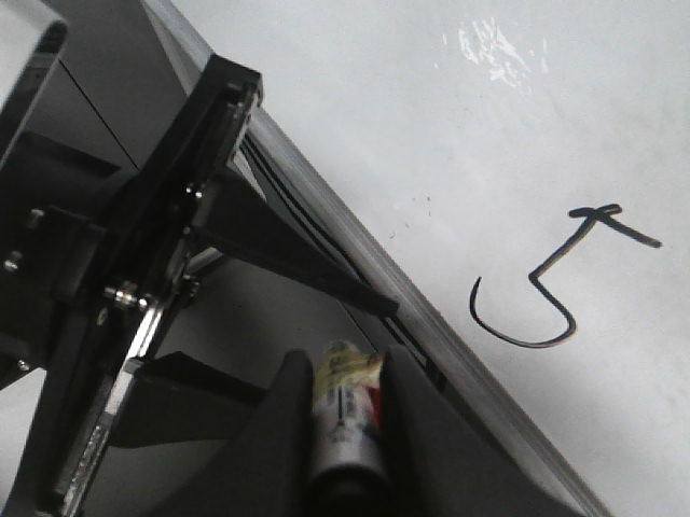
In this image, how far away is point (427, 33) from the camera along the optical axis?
26.7 centimetres

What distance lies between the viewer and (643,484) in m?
0.214

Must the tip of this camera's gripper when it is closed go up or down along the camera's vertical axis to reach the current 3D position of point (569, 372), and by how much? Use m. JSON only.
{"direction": "down", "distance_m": 0.023}

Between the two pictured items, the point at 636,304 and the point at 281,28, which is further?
the point at 281,28

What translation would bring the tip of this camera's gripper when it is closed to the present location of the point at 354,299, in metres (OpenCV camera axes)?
(0.001, -0.015, 0.049)

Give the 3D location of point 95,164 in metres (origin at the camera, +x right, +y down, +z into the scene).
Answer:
(-0.076, -0.025, 0.158)

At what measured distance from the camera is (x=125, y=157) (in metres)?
0.947

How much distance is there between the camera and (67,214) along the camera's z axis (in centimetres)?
13.9

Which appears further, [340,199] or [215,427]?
[340,199]

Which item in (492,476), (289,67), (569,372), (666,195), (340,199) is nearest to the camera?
(492,476)

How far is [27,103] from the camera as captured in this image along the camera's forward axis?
0.423 ft

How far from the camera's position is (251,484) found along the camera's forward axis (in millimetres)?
67

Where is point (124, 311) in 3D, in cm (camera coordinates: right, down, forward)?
(-6.6, 1.9, 15.7)

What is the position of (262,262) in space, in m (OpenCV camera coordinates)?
(-0.026, 0.005, 0.159)

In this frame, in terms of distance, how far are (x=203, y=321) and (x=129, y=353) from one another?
1151 millimetres

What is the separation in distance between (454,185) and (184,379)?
163mm

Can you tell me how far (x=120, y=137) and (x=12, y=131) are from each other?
2.787 ft

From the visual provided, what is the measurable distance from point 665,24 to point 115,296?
213mm

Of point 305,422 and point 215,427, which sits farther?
point 215,427

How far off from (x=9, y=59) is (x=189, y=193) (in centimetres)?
6.2

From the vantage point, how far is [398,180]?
0.286 metres

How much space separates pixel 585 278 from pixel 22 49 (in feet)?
0.690

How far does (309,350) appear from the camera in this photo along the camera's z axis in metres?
1.200

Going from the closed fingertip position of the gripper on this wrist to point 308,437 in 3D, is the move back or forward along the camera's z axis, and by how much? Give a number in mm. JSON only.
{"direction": "back", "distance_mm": 29}

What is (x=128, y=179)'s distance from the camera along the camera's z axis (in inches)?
6.10

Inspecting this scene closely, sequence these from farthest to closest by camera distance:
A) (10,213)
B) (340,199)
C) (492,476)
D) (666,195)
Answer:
(340,199)
(666,195)
(10,213)
(492,476)

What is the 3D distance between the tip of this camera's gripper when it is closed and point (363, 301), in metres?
0.052
